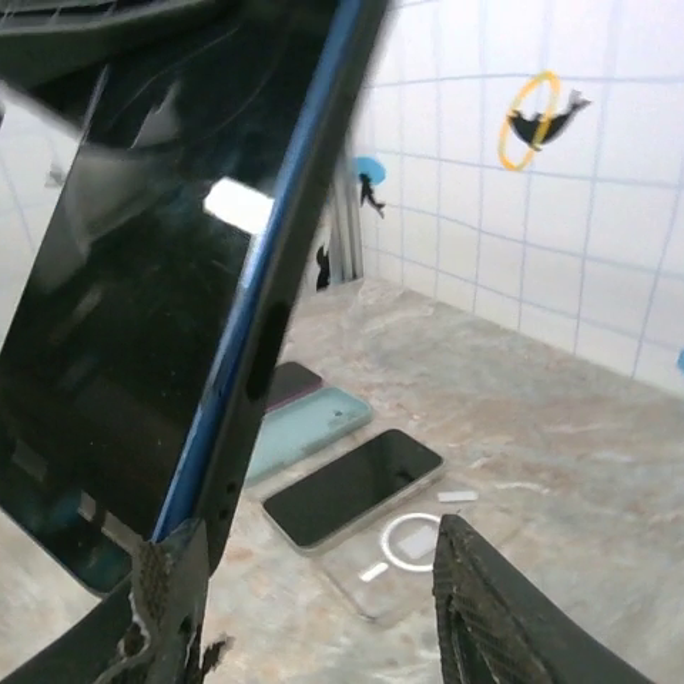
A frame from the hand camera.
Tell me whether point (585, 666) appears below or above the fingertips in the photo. below
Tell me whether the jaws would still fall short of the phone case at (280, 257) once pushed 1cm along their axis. yes
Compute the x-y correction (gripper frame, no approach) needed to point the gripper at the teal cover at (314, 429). left by 0.5cm, then down by 23.7cm
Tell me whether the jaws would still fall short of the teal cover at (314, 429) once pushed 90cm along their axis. no
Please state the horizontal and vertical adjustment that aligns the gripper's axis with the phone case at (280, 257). left by 0.8cm, then up by 4.4cm
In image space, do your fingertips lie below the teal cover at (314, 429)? yes
